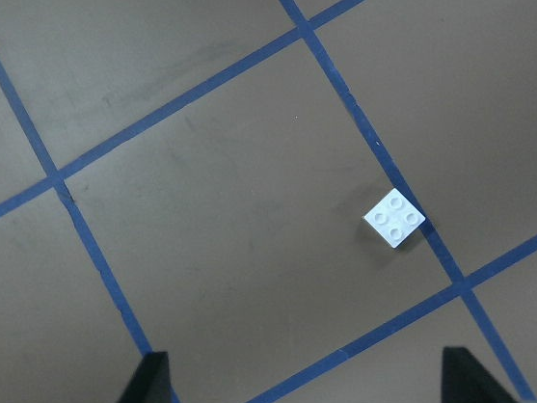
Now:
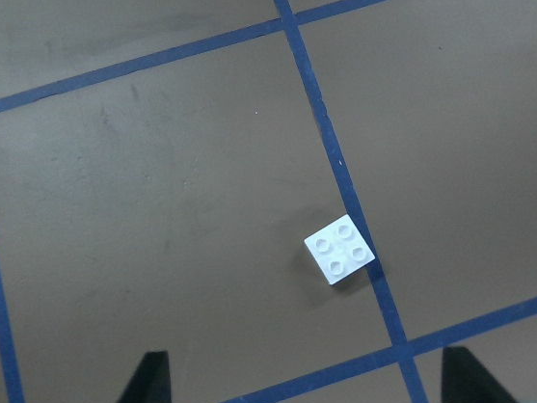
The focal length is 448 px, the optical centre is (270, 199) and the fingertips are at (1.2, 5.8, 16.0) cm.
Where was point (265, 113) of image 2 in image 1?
[304, 115]
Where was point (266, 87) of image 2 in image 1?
[299, 92]
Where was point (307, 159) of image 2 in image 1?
[348, 147]
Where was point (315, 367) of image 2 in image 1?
[394, 314]
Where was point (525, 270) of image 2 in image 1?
out of view
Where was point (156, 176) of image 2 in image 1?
[227, 191]
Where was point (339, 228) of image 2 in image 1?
[391, 201]
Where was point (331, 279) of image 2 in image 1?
[393, 244]
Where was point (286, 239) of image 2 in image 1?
[347, 218]
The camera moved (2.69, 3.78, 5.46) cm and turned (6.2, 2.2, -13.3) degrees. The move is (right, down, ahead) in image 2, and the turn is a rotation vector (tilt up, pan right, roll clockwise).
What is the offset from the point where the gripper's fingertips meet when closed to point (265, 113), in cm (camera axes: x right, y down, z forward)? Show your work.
Match in image 1: (304, 115)
Lens distortion: small
Without the rotation = (304, 115) rotated by (-6.2, -2.2, 13.3) degrees = (299, 172)
Shift in y = 172 - 113 = 59 px
Pixels from centre = 172 - 199 = -27 px
Depth = (focal length · move down - pixels from centre · move ahead) / shift = (448 · 3.78 - (-27) · 5.46) / 59 = (1693.44 - (-147.42)) / 59 = 1840.86 / 59 = 31.2 cm
Right of the camera = (x - centre x) · depth / focal length = (265 - 270) · 31.2 / 448 = -0.3 cm
Down from the camera = (y - centre y) · depth / focal length = (113 - 199) · 31.2 / 448 = -6.0 cm
From the fingertips = (right, down, depth) - fingertips = (-0.3, -6.0, 31.2) - (1.2, 5.8, 16.0) = (-1.5, -11.8, 15.2) cm
Is that point where the fingertips would close? no
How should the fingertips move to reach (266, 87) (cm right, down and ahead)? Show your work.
Match in image 1: (299, 92)
Lens distortion: small
Without the rotation = (299, 92) rotated by (-6.2, -2.2, 13.3) degrees = (299, 149)
Shift in y = 149 - 87 = 62 px
Pixels from centre = 149 - 199 = -50 px
Depth = (focal length · move down - pixels from centre · move ahead) / shift = (448 · 3.78 - (-50) · 5.46) / 62 = (1693.44 - (-273)) / 62 = 1966.44 / 62 = 31.7 cm
Right of the camera = (x - centre x) · depth / focal length = (266 - 270) · 31.7 / 448 = -0.3 cm
Down from the camera = (y - centre y) · depth / focal length = (87 - 199) · 31.7 / 448 = -7.9 cm
From the fingertips = (right, down, depth) - fingertips = (-0.3, -7.9, 31.7) - (1.2, 5.8, 16.0) = (-1.5, -13.7, 15.7) cm
Is that point where the fingertips would close? no
